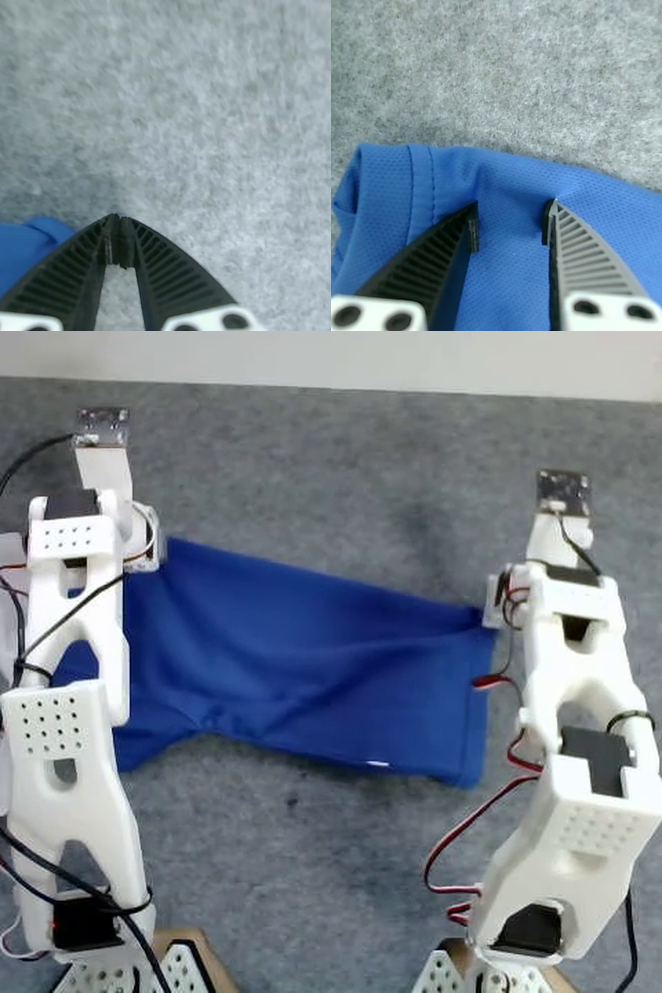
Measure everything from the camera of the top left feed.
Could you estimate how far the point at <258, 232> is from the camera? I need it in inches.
About 5.3 in.
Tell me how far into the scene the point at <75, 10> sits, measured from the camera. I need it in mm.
129 mm or so.
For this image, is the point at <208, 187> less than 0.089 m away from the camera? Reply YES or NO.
NO.
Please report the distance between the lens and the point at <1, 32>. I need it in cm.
Roughly 12.7 cm from the viewpoint.
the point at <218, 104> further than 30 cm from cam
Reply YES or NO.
NO.
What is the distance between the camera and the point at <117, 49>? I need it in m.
That's 0.130 m.
